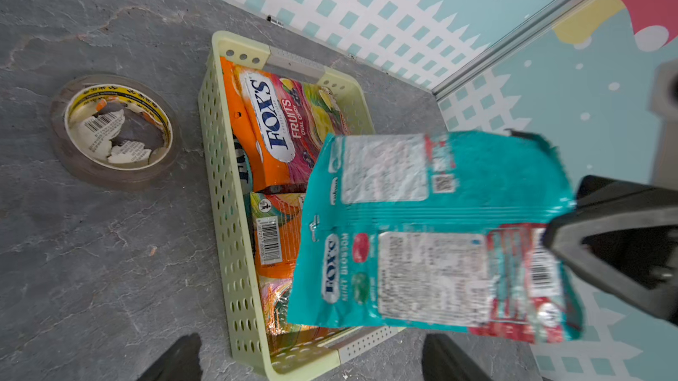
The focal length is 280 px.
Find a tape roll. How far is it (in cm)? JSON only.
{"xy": [95, 168], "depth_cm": 23.1}
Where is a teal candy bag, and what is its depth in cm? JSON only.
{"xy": [428, 214], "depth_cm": 17.2}
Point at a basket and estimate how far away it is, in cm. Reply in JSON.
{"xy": [308, 359], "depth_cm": 21.9}
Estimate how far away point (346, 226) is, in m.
0.18
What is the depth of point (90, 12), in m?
0.29
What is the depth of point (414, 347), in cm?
40.0
